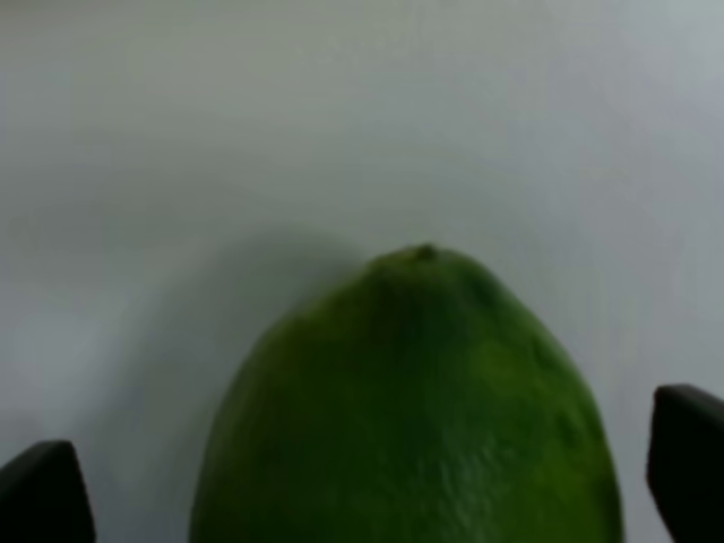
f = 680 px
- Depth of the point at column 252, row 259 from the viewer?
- Looks like 5.9 inches.
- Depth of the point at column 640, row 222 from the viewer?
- Looks like 5.7 inches.
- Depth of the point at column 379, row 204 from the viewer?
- Looks like 5.7 inches.
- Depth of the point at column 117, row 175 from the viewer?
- Looks like 5.8 inches.
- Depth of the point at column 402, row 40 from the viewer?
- Looks like 5.5 inches.
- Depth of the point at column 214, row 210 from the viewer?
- Looks like 5.8 inches.
